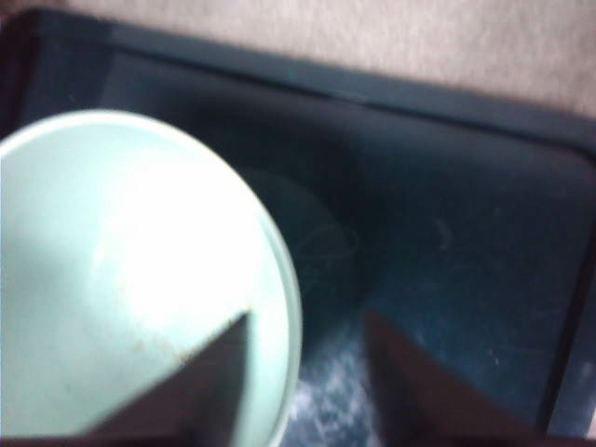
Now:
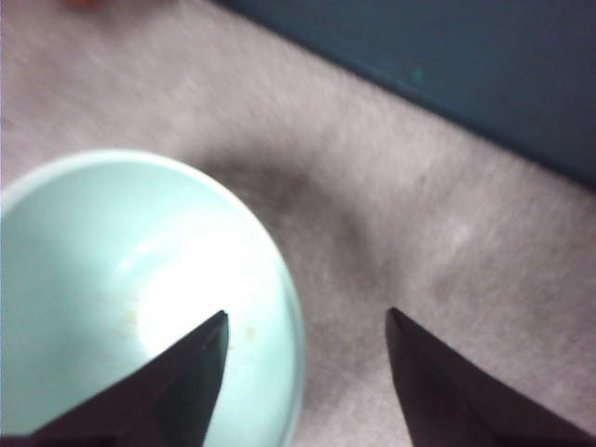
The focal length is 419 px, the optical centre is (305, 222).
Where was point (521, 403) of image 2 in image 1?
on the gripper
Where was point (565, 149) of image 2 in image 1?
out of view
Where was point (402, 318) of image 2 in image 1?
on the gripper
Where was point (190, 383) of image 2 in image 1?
on the gripper
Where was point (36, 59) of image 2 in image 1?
out of view
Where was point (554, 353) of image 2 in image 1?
out of view
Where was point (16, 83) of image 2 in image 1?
out of view
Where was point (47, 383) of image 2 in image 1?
out of view
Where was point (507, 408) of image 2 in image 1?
on the gripper
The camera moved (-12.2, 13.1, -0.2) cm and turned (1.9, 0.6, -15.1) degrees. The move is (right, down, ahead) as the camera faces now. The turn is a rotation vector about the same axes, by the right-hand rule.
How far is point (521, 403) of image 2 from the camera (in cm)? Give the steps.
Match in image 1: it moves with the camera, so can't triangulate
Depth ≈ 7.4 cm
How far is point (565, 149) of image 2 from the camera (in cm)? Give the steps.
Match in image 1: out of view, so can't triangulate
Depth ≈ 15.4 cm
